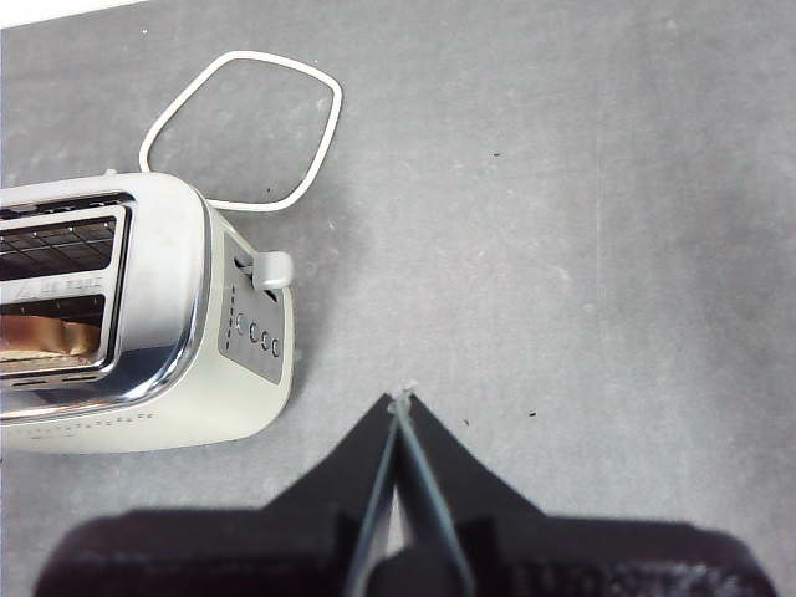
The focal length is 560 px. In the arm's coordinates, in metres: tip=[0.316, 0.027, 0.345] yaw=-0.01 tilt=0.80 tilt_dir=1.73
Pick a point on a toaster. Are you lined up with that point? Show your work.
Toaster: pixel (126, 311)
Spot straight below the gripper: (473, 500)
Offset right in the image ≈ -0.188 m
Offset up in the image ≈ 0.091 m
Image right, in the arm's axes = (cos(yaw), sin(yaw)) = (cos(-0.01), sin(-0.01)) = (1.000, -0.010)
Image up, in the arm's axes = (-sin(yaw), cos(yaw)) = (0.010, 1.000)
Move = offset right × image right + offset up × image up = -0.188 × (1.000, -0.010) + 0.091 × (0.010, 1.000) = (-0.187, 0.093) m
Target = tip + move = (0.316, 0.027) + (-0.187, 0.093) = (0.129, 0.120) m
Length of the move = √((-0.187)² + 0.093²) = 0.209 m
Lined up (within 0.02 m)? 0.209 ≥ 0.02, so no
